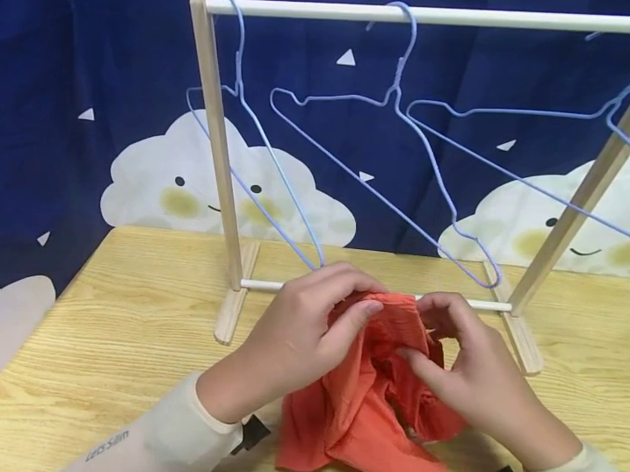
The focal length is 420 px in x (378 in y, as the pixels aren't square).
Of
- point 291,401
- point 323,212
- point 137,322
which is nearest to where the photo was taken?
point 291,401

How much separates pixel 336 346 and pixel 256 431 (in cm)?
13.4

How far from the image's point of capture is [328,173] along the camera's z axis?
65.9 centimetres

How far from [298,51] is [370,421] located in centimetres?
48.9

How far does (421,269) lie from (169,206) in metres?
0.456

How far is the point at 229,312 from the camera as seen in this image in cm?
61.4

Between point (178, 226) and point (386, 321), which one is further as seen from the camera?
point (178, 226)

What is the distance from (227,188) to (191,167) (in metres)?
0.204

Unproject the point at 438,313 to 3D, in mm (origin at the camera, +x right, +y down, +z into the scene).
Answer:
(122, 85, 430)

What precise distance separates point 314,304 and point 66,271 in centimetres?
48.9

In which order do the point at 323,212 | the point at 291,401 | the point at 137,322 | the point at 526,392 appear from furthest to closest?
the point at 323,212 > the point at 137,322 > the point at 291,401 > the point at 526,392

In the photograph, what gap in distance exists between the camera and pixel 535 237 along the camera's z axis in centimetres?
69.5

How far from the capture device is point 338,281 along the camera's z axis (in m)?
0.348

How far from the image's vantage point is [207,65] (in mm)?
393

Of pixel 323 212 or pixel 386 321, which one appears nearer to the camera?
pixel 386 321

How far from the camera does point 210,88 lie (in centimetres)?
41.1

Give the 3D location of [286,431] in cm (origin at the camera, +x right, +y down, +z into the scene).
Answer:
(-3.4, 24.9, 49.0)

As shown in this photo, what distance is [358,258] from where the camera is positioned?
75.5 cm

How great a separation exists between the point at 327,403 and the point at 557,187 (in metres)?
0.473

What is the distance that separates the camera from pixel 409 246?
73.3cm

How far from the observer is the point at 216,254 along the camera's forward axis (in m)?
0.738

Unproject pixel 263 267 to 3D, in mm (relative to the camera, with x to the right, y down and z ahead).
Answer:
(-88, 60, 713)

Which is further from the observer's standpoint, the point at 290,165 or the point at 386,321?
the point at 290,165
